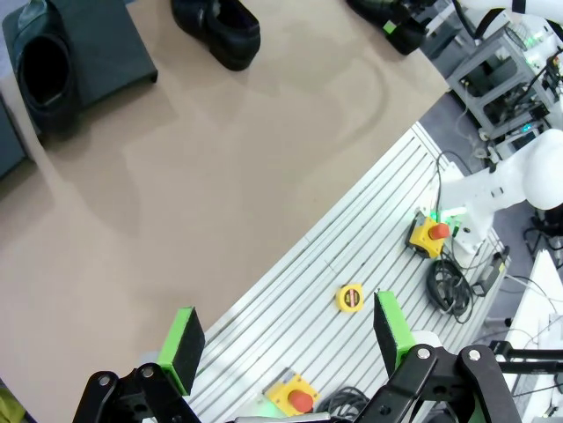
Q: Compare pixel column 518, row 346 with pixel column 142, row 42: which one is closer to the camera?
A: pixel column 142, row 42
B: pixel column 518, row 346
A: A
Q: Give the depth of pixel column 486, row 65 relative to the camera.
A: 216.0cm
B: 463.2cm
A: A
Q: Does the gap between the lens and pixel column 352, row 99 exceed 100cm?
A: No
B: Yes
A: A
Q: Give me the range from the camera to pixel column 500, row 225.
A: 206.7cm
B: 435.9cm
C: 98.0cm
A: A
